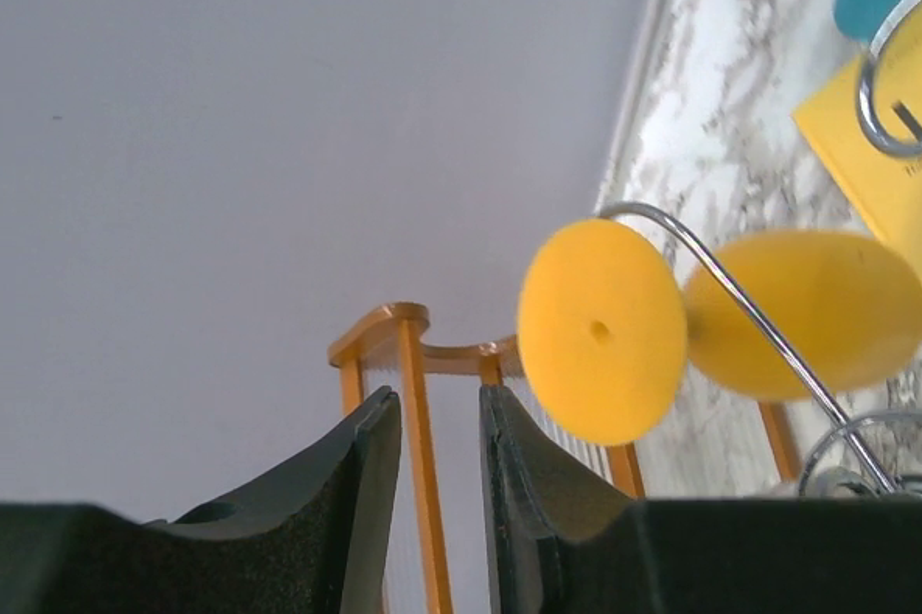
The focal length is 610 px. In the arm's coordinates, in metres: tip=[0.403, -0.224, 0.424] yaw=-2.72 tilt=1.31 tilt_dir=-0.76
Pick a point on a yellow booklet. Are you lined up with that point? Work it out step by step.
Yellow booklet: at (907, 199)
Where the gripper would land, going straight down: (640, 412)
Gap right in the picture ≈ -0.012 m (measured in the arm's xy plane; from this camera angle, the point appears right of the landing spot)
Gap up in the picture ≈ 0.159 m
Picture right, in the arm's axes = (cos(yaw), sin(yaw)) = (cos(-2.72), sin(-2.72)) = (-0.912, -0.409)
Picture up, in the arm's axes = (-sin(yaw), cos(yaw)) = (0.409, -0.912)
Move = gap right × picture right + gap up × picture up = -0.012 × (-0.912, -0.409) + 0.159 × (0.409, -0.912) = (0.076, -0.140) m
New position = tip + move = (0.403, -0.224) + (0.076, -0.140) = (0.479, -0.364) m
Length of the move = √(0.076² + (-0.140)²) = 0.159 m
Lined up (within 0.02 m)? 0.159 ≥ 0.02, so no
